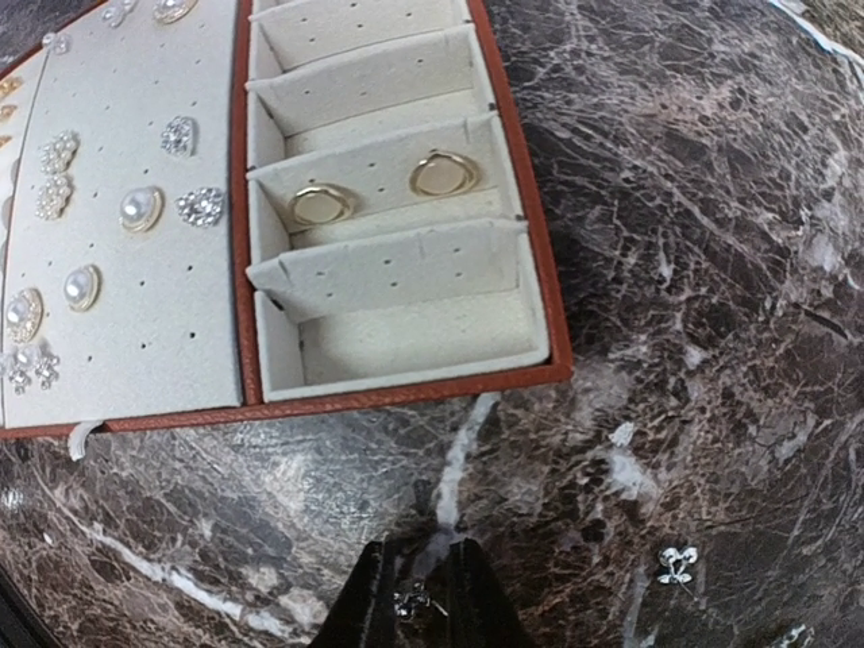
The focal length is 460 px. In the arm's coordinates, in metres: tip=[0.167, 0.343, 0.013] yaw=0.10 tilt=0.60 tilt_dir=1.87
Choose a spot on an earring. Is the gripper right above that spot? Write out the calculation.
Earring: pixel (446, 174)
Where the gripper would land: (423, 553)
Offset right in the picture ≈ 0.007 m
Offset up in the picture ≈ 0.082 m
Picture right, in the arm's axes = (cos(yaw), sin(yaw)) = (cos(0.10), sin(0.10)) = (0.995, 0.100)
Picture up, in the arm's axes = (-sin(yaw), cos(yaw)) = (-0.100, 0.995)
Move = offset right · picture right + offset up · picture up = 0.007 · (0.995, 0.100) + 0.082 · (-0.100, 0.995) = (-0.001, 0.082) m
New position = tip + move = (0.167, 0.343) + (-0.001, 0.082) = (0.166, 0.425) m
Distance to move = √((-0.001)² + 0.082²) = 0.082 m
Lined up (within 0.02 m)? 0.082 ≥ 0.02, so no
